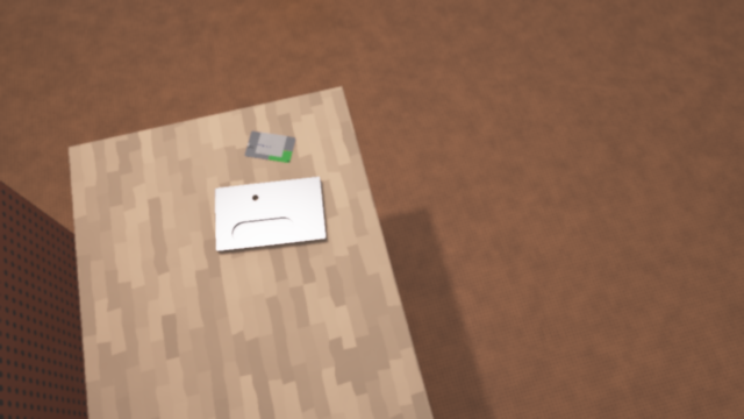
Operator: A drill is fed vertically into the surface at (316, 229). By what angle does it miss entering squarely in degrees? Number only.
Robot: 0
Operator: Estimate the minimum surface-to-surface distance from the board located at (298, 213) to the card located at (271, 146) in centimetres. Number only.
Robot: 4.2
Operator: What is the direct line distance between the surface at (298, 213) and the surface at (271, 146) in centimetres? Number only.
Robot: 15.3
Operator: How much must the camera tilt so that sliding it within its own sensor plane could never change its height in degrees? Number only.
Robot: 22
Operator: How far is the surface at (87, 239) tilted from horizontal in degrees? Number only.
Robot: 0
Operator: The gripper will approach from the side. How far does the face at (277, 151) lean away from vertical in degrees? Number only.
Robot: 90
